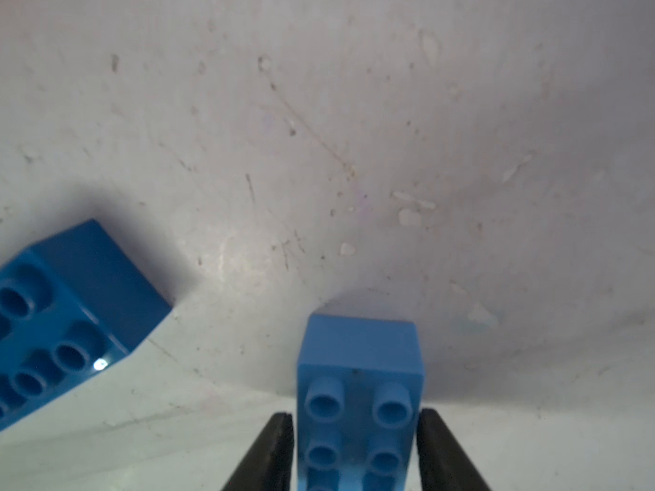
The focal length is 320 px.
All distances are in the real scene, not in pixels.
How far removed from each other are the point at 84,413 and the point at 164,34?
0.124 m

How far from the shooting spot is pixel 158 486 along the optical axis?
13.5 cm

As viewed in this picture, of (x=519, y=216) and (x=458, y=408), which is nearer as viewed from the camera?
(x=519, y=216)

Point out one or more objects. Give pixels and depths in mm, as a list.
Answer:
- light blue brick (358, 348): 82 mm

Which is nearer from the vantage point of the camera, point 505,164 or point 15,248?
point 505,164

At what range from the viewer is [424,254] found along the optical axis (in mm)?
87

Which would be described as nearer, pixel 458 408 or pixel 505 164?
pixel 505 164

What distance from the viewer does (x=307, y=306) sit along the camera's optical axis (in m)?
0.097

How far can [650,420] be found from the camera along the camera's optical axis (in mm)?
98

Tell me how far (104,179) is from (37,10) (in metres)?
0.035

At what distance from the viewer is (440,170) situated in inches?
3.08

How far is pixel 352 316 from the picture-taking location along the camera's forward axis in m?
0.096

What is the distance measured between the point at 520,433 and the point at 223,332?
0.348 feet

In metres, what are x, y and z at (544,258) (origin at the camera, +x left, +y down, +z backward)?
(-0.060, 0.003, -0.083)

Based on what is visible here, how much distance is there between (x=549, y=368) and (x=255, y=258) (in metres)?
0.097

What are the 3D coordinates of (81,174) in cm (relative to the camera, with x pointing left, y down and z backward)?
(6.4, -1.8, -9.0)

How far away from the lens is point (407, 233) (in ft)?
0.279

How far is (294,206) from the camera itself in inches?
3.39
